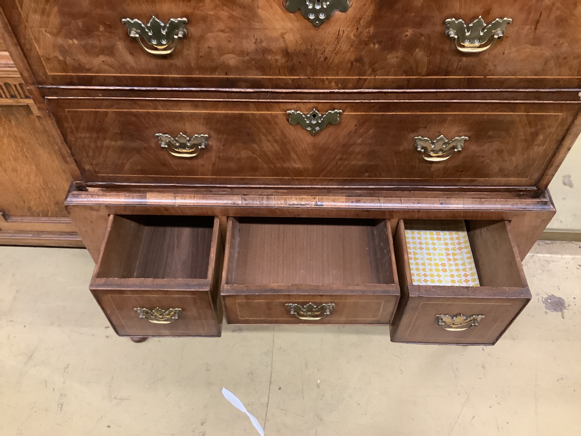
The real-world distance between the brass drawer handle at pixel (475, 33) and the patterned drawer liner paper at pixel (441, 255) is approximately 0.58 meters.
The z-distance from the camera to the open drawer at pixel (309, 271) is 1.43 meters.
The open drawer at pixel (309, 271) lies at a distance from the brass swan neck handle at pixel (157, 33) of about 0.62 meters.
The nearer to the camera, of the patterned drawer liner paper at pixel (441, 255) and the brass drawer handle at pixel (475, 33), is the brass drawer handle.
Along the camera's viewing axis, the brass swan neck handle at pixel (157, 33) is 1.06 meters out.
